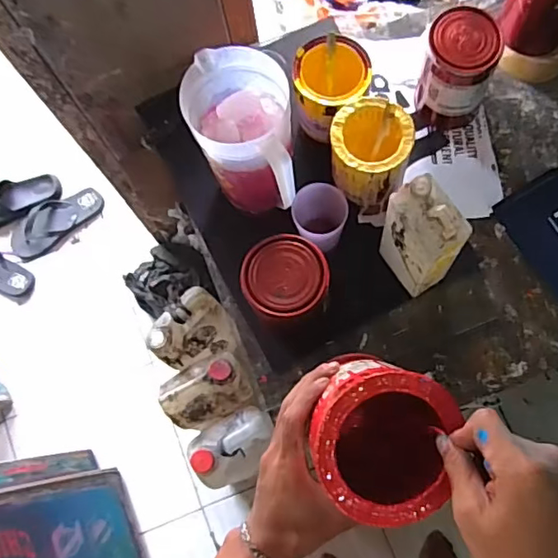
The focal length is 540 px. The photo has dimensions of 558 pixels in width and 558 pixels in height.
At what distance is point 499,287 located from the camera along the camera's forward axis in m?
0.81

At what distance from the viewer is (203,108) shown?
0.76m

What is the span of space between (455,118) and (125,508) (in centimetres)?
116.2

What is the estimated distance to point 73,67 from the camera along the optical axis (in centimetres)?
93.0

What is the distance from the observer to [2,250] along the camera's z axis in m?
1.63

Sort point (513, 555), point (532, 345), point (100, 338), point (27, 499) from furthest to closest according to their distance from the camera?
point (100, 338) > point (27, 499) > point (532, 345) > point (513, 555)

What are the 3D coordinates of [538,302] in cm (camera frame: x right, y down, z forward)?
(40.0, 3.6, 79.4)

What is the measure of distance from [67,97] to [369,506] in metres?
0.87

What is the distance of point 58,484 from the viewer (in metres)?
1.23

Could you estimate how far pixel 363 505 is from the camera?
0.36 meters

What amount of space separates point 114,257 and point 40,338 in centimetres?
29.7

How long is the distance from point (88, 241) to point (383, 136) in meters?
1.11

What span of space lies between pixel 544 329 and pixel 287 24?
0.92 meters

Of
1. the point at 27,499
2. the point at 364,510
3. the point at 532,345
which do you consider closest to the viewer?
the point at 364,510

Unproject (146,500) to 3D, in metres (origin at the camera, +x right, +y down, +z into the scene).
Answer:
(-0.346, 0.588, 1.416)

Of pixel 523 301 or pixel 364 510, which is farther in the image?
pixel 523 301

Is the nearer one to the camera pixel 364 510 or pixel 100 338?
pixel 364 510

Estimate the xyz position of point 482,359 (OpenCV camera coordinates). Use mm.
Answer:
(307, 122, 776)

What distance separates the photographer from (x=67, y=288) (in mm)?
1605

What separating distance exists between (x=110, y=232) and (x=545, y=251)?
1.21 m

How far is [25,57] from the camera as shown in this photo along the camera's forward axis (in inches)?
34.85

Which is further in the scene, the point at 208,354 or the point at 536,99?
the point at 208,354

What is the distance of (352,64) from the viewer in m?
0.81
